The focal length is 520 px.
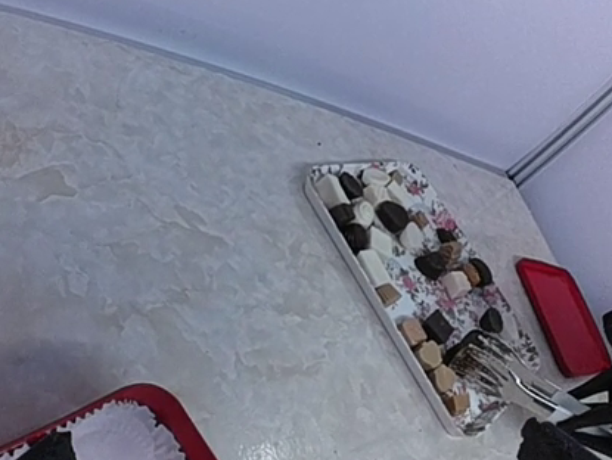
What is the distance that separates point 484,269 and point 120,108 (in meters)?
0.42

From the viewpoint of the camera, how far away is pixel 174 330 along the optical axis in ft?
1.08

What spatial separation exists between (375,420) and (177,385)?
0.16 m

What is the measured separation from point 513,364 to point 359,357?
16.7 centimetres

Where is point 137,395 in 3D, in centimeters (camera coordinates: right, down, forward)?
(-8.2, 8.2, 24.0)

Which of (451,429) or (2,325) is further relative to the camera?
(451,429)

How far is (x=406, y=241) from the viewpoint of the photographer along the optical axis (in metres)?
0.53

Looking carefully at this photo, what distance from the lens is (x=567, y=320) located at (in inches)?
27.50

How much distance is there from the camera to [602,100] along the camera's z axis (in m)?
0.82

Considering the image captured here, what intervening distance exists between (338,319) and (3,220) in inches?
10.53

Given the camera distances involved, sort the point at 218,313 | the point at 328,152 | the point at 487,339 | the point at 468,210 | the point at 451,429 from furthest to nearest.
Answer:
the point at 468,210 > the point at 328,152 > the point at 487,339 > the point at 451,429 > the point at 218,313

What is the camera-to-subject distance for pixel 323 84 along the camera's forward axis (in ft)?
2.07

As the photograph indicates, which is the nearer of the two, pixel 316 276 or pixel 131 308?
pixel 131 308

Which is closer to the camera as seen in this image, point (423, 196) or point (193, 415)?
point (193, 415)

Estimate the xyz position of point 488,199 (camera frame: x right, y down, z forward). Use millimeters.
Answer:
(283, -45, 772)

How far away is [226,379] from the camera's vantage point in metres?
0.33

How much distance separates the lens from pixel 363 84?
65.4 cm

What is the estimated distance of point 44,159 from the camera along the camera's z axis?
340mm

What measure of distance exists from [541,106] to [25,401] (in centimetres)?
83.9

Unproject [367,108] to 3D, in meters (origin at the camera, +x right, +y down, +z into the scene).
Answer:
(0.085, -0.165, 0.693)

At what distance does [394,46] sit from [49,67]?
40.6cm

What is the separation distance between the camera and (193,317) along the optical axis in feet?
1.13

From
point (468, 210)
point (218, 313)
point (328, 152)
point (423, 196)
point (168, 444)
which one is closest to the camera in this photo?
point (168, 444)
